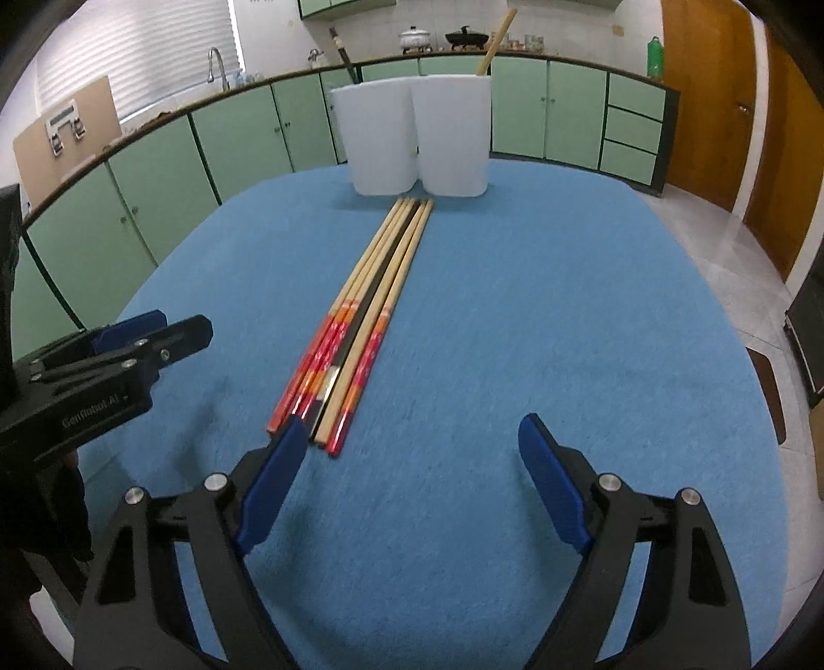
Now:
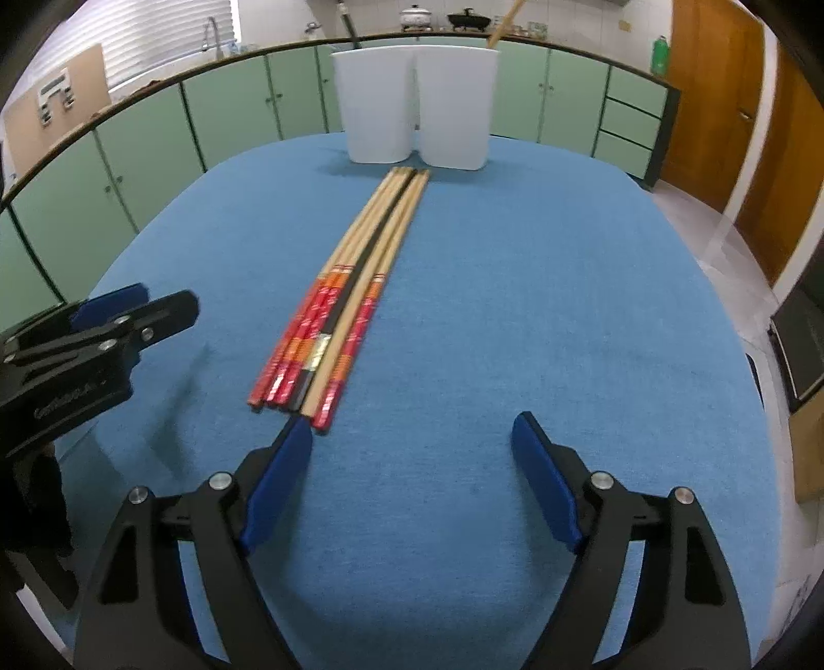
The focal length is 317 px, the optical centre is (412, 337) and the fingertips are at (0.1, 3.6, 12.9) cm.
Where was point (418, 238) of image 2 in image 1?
[421, 271]
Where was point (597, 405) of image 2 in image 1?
[585, 423]
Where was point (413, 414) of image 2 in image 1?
[416, 439]
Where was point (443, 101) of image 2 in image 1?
[441, 131]
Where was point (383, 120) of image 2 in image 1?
[384, 153]
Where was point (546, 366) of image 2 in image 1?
[534, 387]
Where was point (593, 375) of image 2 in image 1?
[581, 394]
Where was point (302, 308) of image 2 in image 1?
[314, 343]
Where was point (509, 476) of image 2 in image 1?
[505, 493]
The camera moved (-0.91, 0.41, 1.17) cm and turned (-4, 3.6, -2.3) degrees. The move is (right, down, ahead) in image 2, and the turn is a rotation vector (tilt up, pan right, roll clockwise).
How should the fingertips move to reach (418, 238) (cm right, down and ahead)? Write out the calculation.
Same point in image 1: (421, 271)
Lens distortion: small
Without the rotation = (421, 271) rotated by (4, -3.6, 2.3) degrees = (404, 248)
Disparity in x = 404 - 418 = -14 px
Pixels from centre = 404 - 412 = -8 px
Depth = (focal length × move right - pixels from centre × move ahead) / disparity = (317 × (-0.91) - (-8) × 1.17) / (-14) = (-288.47 - (-9.36)) / (-14) = -279.11 / (-14) = 19.9 cm
Right of the camera ≈ 0.4 cm
Down from the camera ≈ -6.5 cm
Offset = (right, down, depth) - fingertips = (0.4, -6.5, 19.9) - (0.1, 3.6, 12.9) = (0.3, -10.1, 7.0) cm
Between the fingers? no
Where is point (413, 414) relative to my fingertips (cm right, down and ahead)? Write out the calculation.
Same point in image 1: (416, 439)
Lens distortion: small
Without the rotation = (416, 439) rotated by (4, -3.6, 2.3) degrees = (393, 415)
Disparity in x = 393 - 413 = -20 px
Pixels from centre = 393 - 412 = -19 px
Depth = (focal length × move right - pixels from centre × move ahead) / disparity = (317 × (-0.91) - (-19) × 1.17) / (-20) = (-288.47 - (-22.23)) / (-20) = -266.24 / (-20) = 13.3 cm
Right of the camera = (x - centre x) × depth / focal length = (413 - 412) × 13.3 / 317 = 0.0 cm
Down from the camera = (y - centre y) × depth / focal length = (414 - 337) × 13.3 / 317 = 3.2 cm
Offset = (right, down, depth) - fingertips = (0.0, 3.2, 13.3) - (0.1, 3.6, 12.9) = (-0.1, -0.4, 0.4) cm
Between the fingers? yes
